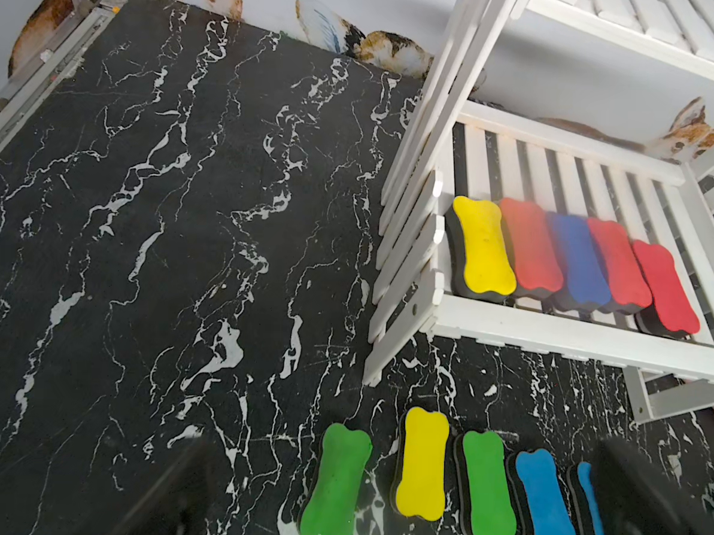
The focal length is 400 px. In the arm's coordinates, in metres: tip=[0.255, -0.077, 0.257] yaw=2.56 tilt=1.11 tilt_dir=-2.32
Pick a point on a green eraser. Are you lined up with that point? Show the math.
Green eraser: pixel (327, 518)
Going straight down, the gripper lands at: (296, 509)
Offset right in the image ~ 0.020 m
Offset up in the image ~ -0.006 m
Image right, in the arm's axes = (cos(yaw), sin(yaw)) = (cos(2.56), sin(2.56)) = (-0.836, 0.549)
Image up, in the arm's axes = (-sin(yaw), cos(yaw)) = (-0.549, -0.836)
Move = offset right * image right + offset up * image up = 0.020 * (-0.836, 0.549) + (-0.006) * (-0.549, -0.836) = (-0.013, 0.016) m
New position = tip + move = (0.255, -0.077) + (-0.013, 0.016) = (0.242, -0.061) m
Length of the move = sqrt((-0.013)**2 + 0.016**2) = 0.021 m
Lined up (within 0.02 m)? 0.021 >= 0.02, so no
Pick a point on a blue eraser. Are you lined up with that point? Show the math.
Blue eraser: pixel (586, 294)
Going straight down, the gripper lands at: (296, 509)
Offset right in the image ~ 0.162 m
Offset up in the image ~ 0.111 m
Image right, in the arm's axes = (cos(yaw), sin(yaw)) = (cos(2.56), sin(2.56)) = (-0.836, 0.549)
Image up, in the arm's axes = (-sin(yaw), cos(yaw)) = (-0.549, -0.836)
Move = offset right * image right + offset up * image up = 0.162 * (-0.836, 0.549) + 0.111 * (-0.549, -0.836) = (-0.196, -0.004) m
New position = tip + move = (0.255, -0.077) + (-0.196, -0.004) = (0.059, -0.081) m
Length of the move = sqrt((-0.196)**2 + (-0.004)**2) = 0.196 m
Lined up (within 0.02 m)? 0.196 >= 0.02, so no
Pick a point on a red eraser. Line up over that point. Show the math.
Red eraser: pixel (670, 301)
Going straight down, the gripper lands at: (296, 509)
Offset right in the image ~ 0.235 m
Offset up in the image ~ 0.115 m
Image right, in the arm's axes = (cos(yaw), sin(yaw)) = (cos(2.56), sin(2.56)) = (-0.836, 0.549)
Image up, in the arm's axes = (-sin(yaw), cos(yaw)) = (-0.549, -0.836)
Move = offset right * image right + offset up * image up = 0.235 * (-0.836, 0.549) + 0.115 * (-0.549, -0.836) = (-0.260, 0.033) m
New position = tip + move = (0.255, -0.077) + (-0.260, 0.033) = (-0.005, -0.044) m
Length of the move = sqrt((-0.260)**2 + 0.033**2) = 0.262 m
Lined up before the move (within 0.02 m)? 0.262 >= 0.02, so no
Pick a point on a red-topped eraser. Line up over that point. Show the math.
Red-topped eraser: pixel (630, 291)
Going straight down, the gripper lands at: (296, 509)
Offset right in the image ~ 0.201 m
Offset up in the image ~ 0.119 m
Image right, in the arm's axes = (cos(yaw), sin(yaw)) = (cos(2.56), sin(2.56)) = (-0.836, 0.549)
Image up, in the arm's axes = (-sin(yaw), cos(yaw)) = (-0.549, -0.836)
Move = offset right * image right + offset up * image up = 0.201 * (-0.836, 0.549) + 0.119 * (-0.549, -0.836) = (-0.233, 0.011) m
New position = tip + move = (0.255, -0.077) + (-0.233, 0.011) = (0.022, -0.066) m
Length of the move = sqrt((-0.233)**2 + 0.011**2) = 0.233 m
Lined up before the move (within 0.02 m)? 0.233 >= 0.02, so no
